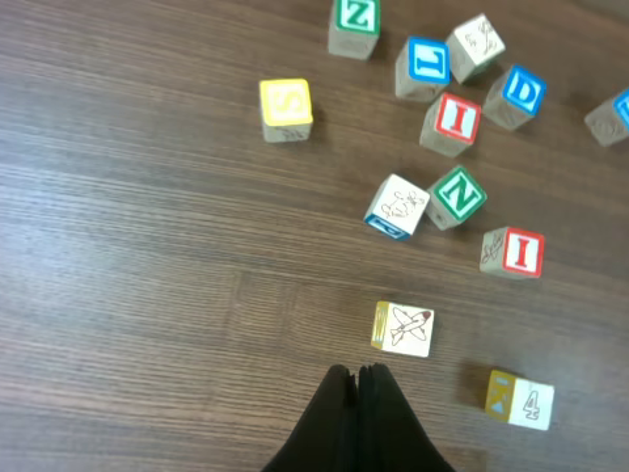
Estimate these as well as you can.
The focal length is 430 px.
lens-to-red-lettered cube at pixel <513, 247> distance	29 cm.
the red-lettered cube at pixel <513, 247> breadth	4 cm.
